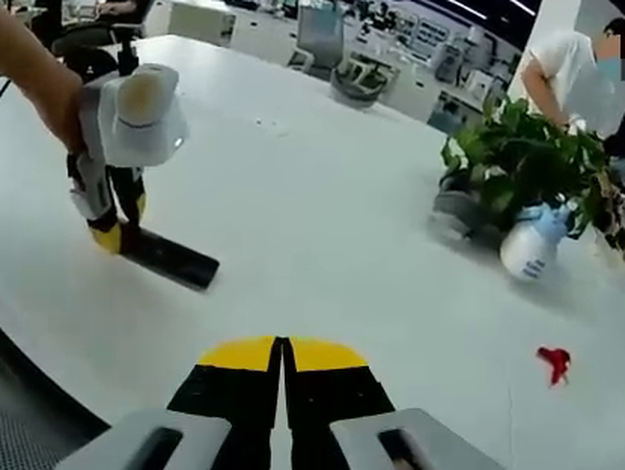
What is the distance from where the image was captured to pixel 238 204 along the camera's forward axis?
42.6 cm

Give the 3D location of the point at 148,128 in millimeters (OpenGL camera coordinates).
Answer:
(-108, 68, -180)

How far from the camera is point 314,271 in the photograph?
382 mm

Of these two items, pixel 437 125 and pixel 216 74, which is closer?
pixel 216 74

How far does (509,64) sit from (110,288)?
244.36 inches

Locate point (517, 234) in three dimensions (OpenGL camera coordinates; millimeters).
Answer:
(377, -12, -497)

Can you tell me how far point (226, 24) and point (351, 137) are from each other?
2570mm

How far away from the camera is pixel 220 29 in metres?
2.46

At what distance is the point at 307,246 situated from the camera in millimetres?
410

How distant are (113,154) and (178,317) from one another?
16.2 cm

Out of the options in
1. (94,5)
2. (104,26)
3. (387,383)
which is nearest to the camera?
(387,383)

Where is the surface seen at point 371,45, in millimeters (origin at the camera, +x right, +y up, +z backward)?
(595, 1748, -2571)

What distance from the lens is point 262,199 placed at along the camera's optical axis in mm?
452

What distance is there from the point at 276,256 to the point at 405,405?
227mm

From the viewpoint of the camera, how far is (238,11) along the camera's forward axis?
2.30m

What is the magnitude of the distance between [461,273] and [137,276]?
45.6cm

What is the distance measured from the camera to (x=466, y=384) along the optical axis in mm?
317

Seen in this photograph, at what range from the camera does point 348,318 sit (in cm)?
34.5

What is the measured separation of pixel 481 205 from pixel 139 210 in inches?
20.47

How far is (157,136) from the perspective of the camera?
0.617 feet

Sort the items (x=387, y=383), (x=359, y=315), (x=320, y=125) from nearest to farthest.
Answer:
(x=387, y=383)
(x=359, y=315)
(x=320, y=125)

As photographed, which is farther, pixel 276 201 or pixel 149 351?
pixel 276 201

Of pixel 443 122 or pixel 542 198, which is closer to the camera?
pixel 542 198
